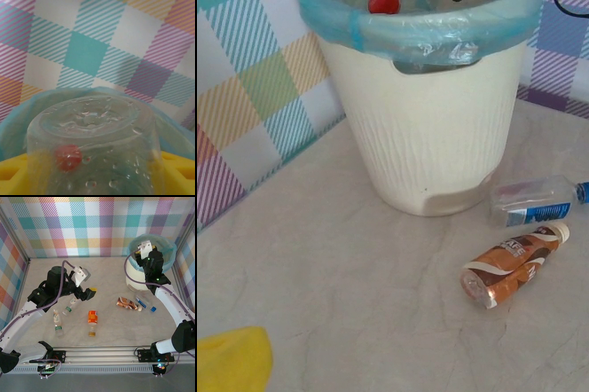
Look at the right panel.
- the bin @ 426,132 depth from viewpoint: 15.6 in
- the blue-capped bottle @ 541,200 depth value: 19.1 in
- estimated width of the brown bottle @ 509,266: 2.1 in
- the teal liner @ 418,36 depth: 11.8 in
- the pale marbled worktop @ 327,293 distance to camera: 18.3 in
